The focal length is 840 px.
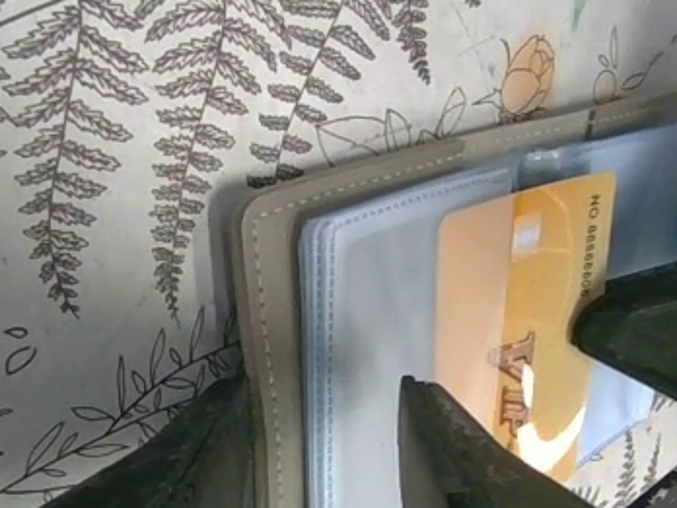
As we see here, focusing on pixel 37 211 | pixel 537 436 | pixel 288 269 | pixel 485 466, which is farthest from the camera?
pixel 537 436

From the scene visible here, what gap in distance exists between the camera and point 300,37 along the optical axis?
141 millimetres

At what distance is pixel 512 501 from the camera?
0.087 m

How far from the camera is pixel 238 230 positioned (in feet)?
0.454

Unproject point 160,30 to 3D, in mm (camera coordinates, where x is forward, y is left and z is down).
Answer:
(124, 26, -33)

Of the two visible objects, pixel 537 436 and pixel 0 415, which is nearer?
pixel 0 415

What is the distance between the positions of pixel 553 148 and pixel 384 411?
72mm

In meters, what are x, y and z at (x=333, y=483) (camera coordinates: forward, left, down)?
(0.162, 0.001, 0.045)

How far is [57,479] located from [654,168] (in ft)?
0.524

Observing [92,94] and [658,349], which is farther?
[658,349]

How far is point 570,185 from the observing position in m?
0.183

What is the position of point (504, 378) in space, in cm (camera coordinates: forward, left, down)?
(18.9, -3.8, 2.8)

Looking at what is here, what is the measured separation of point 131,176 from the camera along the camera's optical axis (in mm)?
127

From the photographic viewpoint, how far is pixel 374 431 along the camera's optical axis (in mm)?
166

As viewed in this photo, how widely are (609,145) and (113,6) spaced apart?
124mm

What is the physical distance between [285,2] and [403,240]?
47 millimetres

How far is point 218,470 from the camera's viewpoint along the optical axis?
0.106 m

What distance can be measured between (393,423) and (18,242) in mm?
85

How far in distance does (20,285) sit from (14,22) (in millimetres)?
36

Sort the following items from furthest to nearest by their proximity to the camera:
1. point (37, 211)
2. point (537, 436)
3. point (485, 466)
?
point (537, 436)
point (37, 211)
point (485, 466)

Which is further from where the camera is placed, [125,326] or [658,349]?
[658,349]

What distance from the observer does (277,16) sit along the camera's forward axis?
137 millimetres

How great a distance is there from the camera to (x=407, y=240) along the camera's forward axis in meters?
0.157
